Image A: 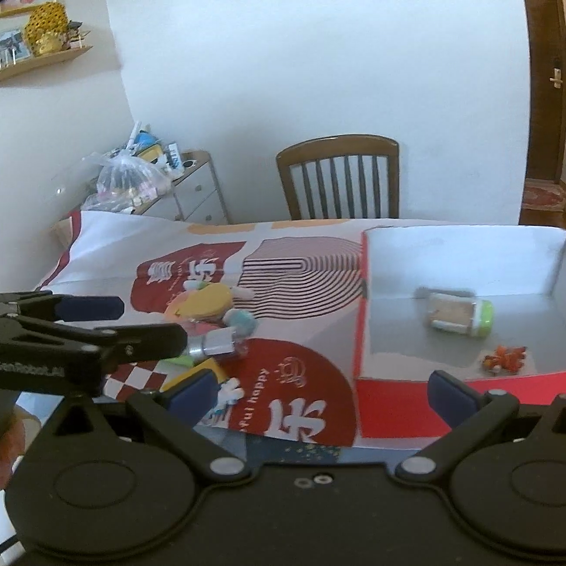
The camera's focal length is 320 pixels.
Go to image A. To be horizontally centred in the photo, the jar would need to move left.
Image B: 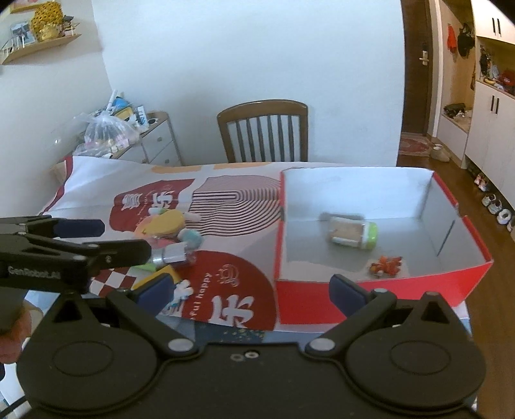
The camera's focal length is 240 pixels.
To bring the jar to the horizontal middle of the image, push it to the left.
